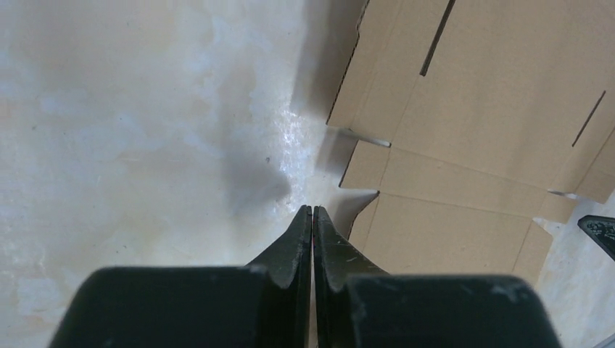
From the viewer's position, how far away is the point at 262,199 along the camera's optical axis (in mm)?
158

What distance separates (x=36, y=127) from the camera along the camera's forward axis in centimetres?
10.9

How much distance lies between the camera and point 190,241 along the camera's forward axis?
14.8 cm

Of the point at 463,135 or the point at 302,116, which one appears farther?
the point at 463,135

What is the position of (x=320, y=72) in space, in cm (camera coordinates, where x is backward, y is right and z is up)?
(-15.0, 0.4, 4.9)

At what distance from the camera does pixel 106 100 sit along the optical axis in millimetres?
116

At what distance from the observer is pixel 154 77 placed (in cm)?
12.1

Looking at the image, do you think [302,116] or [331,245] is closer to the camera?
[331,245]

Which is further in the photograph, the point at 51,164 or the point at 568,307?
the point at 568,307

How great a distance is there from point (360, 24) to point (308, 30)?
0.025m

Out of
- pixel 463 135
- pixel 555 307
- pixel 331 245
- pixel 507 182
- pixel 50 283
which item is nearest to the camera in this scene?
pixel 331 245

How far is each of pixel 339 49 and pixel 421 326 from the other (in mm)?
142

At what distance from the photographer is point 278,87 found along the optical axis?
0.144 meters

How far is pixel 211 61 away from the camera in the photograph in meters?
0.128

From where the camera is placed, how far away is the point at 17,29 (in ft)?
0.328

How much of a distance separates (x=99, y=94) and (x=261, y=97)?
2.44 inches

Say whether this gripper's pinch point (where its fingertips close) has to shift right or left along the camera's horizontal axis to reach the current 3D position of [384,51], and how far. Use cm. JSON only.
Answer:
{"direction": "right", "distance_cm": 3.7}

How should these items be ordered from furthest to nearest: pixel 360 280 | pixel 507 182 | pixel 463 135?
pixel 507 182, pixel 463 135, pixel 360 280

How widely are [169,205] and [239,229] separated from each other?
3.6 centimetres

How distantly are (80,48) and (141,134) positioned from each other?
0.114 ft

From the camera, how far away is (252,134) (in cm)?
14.5

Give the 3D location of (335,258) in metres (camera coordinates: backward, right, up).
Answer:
(-0.085, 0.006, -0.023)

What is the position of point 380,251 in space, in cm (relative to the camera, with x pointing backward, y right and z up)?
(-20.7, 4.5, -5.1)

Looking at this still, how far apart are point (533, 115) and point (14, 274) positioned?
313mm

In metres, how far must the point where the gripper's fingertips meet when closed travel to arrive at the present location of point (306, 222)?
0.029

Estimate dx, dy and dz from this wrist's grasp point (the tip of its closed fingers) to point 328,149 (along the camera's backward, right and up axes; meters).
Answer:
(-0.017, 0.009, 0.032)

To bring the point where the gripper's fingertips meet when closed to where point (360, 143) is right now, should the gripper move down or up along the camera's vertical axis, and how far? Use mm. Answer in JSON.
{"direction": "up", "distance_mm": 36}
